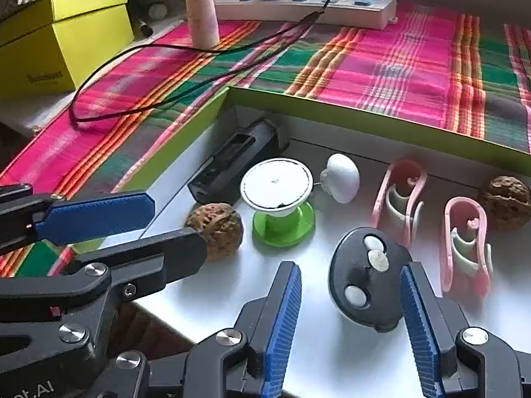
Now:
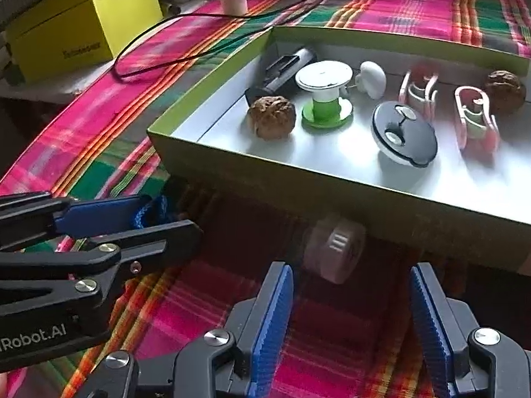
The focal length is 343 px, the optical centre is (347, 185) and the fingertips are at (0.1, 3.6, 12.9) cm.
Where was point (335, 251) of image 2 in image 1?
out of view
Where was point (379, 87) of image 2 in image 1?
[350, 191]
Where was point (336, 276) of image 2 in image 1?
out of view
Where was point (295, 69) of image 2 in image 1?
[248, 158]
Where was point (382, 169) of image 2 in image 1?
[341, 322]
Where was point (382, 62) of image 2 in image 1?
[359, 145]
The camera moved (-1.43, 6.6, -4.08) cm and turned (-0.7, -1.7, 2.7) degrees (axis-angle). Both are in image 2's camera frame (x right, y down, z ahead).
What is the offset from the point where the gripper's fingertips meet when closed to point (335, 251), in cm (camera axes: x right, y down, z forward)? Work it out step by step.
Same point in image 1: out of view, so can't triangulate
Depth ≈ 12.8 cm
Right of the camera = (x − centre x) × depth ÷ focal length = (335 − 347) × 12.8 ÷ 343 = -0.4 cm
Down from the camera = (y − centre y) × depth ÷ focal length = (251 − 185) × 12.8 ÷ 343 = 2.5 cm
Offset = (right, down, depth) − fingertips = (-0.4, 2.5, 12.8) − (0.1, 3.6, 12.9) = (-0.5, -1.1, -0.1) cm
Would the fingertips close on that exact spot? maybe
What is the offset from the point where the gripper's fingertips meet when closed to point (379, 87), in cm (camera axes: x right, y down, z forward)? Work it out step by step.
Same point in image 1: (350, 191)
Lens distortion: small
Without the rotation = (350, 191) rotated by (0.7, 1.7, -2.7) degrees = (360, 186)
Parallax in y = 186 − 87 = 99 px
Pixels from centre = 186 − 185 = 1 px
Depth = (focal length × move down − pixels from centre × move ahead) ÷ parallax = (343 × 6.6 − 1 × (-4.08)) ÷ 99 = (2263.8 − (-4.08)) ÷ 99 = 2267.88 ÷ 99 = 22.9 cm
Right of the camera ≈ 2.2 cm
Down from the camera ≈ -6.8 cm
Offset = (right, down, depth) − fingertips = (2.2, -6.8, 22.9) − (0.1, 3.6, 12.9) = (2.1, -10.4, 10.0) cm
Would the fingertips close on that exact spot? no
